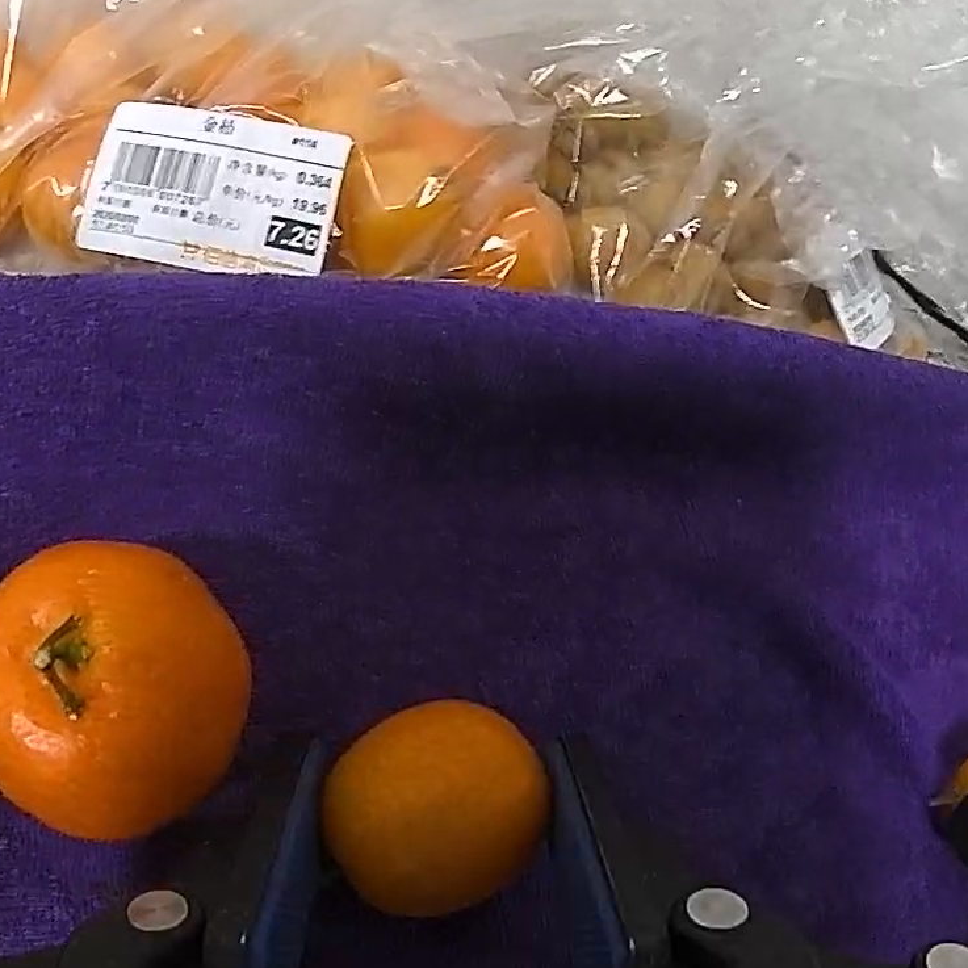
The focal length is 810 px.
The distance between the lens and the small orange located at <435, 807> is 10.5 cm.
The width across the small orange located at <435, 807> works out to 3.2 cm.
